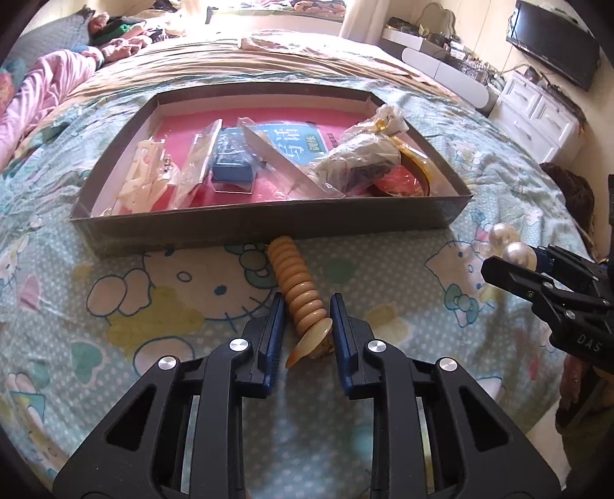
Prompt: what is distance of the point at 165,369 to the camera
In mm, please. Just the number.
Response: 60

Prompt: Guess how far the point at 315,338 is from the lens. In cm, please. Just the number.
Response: 10.1

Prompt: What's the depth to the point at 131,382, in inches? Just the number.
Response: 3.2

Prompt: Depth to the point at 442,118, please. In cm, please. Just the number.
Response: 37.5

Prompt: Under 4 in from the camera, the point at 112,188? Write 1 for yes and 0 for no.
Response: 0

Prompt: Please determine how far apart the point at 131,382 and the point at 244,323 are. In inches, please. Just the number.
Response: 2.9

